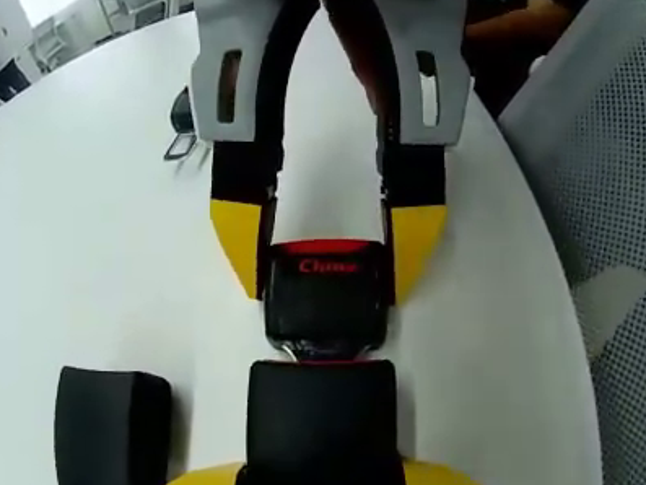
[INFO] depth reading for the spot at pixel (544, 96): 0.193 m
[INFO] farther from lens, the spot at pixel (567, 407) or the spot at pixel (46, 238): the spot at pixel (46, 238)
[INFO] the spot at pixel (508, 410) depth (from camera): 0.119 m
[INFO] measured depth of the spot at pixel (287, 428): 0.096 m
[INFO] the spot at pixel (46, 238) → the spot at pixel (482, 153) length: 0.316 m
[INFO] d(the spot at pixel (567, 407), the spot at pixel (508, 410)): 0.033 m
